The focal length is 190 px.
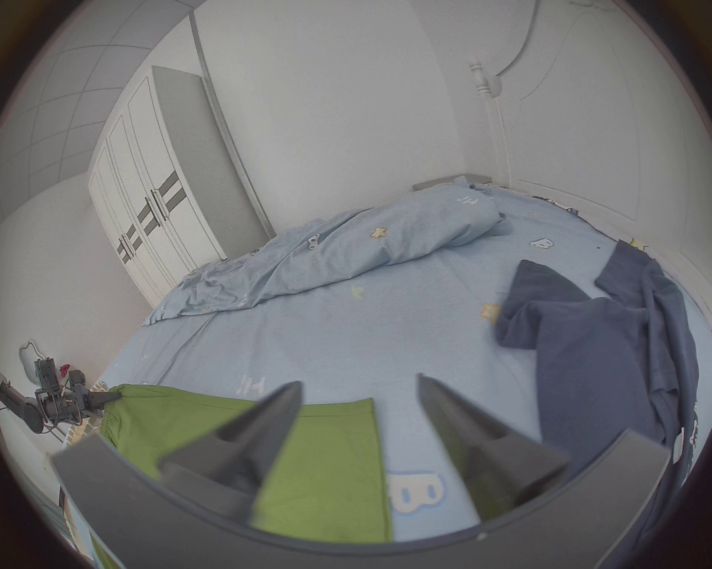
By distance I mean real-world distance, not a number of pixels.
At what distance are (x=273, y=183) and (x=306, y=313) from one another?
1.34m

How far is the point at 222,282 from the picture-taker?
519mm

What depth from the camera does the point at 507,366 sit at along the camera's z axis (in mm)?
147

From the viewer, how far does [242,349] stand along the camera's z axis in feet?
1.01

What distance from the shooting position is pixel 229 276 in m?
0.52

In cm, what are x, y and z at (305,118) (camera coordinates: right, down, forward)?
(-32.9, -110.4, 100.8)

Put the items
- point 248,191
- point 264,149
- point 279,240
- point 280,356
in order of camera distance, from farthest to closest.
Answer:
point 248,191
point 264,149
point 279,240
point 280,356

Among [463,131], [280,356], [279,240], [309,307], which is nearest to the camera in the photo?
[280,356]

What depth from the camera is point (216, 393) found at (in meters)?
0.23

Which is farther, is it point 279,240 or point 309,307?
point 279,240

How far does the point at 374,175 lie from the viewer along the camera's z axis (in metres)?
1.19

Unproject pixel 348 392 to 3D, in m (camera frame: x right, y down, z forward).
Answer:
(-0.007, 0.114, 0.189)

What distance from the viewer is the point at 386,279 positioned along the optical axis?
348mm

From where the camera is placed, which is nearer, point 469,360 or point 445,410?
point 445,410

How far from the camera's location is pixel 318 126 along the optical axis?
1.04 metres

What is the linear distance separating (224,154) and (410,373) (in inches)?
67.98

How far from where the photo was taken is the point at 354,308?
12.05 inches

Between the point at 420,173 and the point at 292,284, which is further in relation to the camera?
the point at 420,173

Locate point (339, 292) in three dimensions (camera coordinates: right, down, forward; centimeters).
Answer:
(-3.0, 1.3, 36.5)

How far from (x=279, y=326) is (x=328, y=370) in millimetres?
153

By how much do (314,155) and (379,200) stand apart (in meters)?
0.55

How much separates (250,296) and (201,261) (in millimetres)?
1045

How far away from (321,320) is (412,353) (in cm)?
15.9
